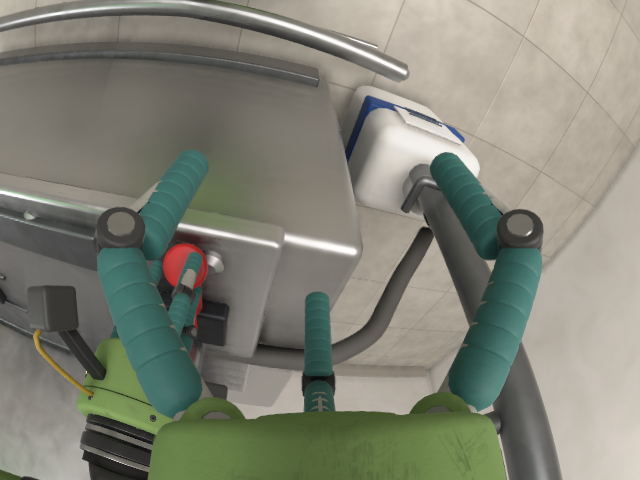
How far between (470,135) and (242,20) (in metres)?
1.02

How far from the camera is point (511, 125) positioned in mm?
1052

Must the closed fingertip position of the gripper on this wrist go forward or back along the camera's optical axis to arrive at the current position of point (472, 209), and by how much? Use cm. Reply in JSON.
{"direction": "back", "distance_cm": 4.8}

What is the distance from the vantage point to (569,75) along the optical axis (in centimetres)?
84.4

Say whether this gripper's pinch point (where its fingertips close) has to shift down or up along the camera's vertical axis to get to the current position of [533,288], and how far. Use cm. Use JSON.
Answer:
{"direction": "down", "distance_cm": 2.2}

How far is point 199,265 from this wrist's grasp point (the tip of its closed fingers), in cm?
15.7

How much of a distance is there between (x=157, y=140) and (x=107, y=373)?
1.174 feet

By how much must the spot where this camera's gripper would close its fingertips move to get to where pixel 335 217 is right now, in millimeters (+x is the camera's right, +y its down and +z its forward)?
(19, -18, 234)

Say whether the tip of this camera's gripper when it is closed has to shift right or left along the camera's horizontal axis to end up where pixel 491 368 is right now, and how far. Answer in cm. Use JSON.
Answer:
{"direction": "right", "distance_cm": 3.7}

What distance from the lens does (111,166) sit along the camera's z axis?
31.3 centimetres

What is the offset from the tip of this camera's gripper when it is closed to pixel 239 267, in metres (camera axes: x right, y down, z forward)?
(-0.082, 0.038, 0.164)

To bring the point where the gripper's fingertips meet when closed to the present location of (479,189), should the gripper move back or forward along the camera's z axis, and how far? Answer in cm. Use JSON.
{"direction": "back", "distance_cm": 4.4}

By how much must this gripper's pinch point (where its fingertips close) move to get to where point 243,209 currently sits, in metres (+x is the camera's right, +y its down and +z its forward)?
(-0.086, -0.025, 0.196)

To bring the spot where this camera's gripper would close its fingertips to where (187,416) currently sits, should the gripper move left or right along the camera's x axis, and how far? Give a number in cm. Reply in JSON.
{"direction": "left", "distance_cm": 2.5}

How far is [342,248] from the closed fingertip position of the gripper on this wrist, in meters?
0.21

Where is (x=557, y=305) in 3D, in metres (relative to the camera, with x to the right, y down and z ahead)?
(1.636, 0.451, 1.551)

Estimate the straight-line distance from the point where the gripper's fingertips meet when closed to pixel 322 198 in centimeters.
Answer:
26.0

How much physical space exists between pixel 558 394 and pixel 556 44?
6.584ft

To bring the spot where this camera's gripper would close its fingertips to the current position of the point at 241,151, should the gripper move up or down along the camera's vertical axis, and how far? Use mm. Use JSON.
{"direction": "up", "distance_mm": 122}

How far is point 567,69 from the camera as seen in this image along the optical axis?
82.7cm
